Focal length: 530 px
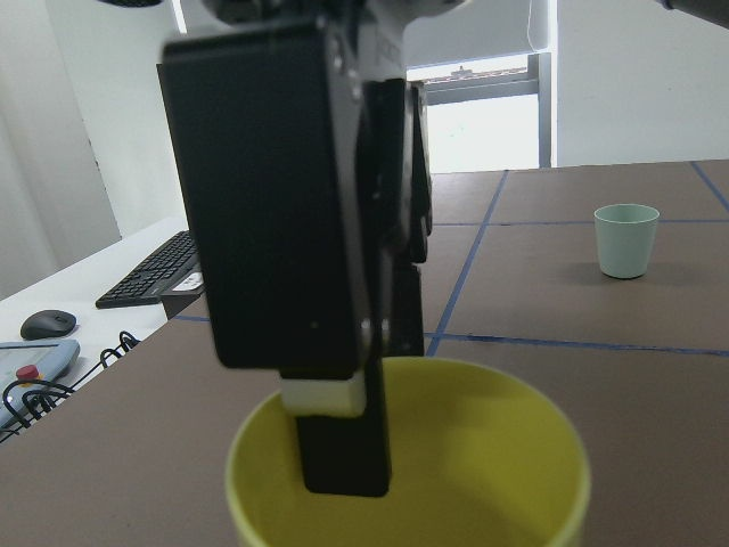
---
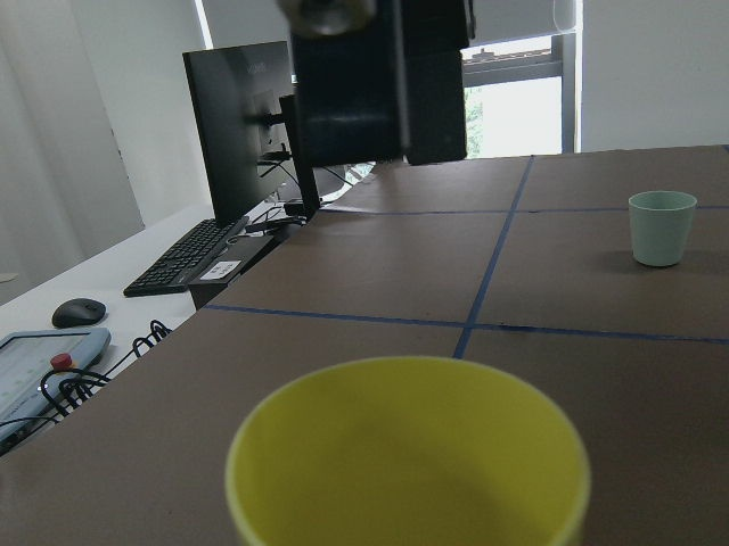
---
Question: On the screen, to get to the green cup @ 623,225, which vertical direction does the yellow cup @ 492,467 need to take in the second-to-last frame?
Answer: up

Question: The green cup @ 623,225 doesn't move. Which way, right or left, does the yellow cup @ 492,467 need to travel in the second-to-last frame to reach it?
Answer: right

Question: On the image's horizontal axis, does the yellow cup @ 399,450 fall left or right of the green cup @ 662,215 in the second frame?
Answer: left

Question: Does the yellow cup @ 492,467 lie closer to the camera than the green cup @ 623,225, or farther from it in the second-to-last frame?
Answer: closer

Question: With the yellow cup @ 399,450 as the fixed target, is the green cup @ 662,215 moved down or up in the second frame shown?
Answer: down

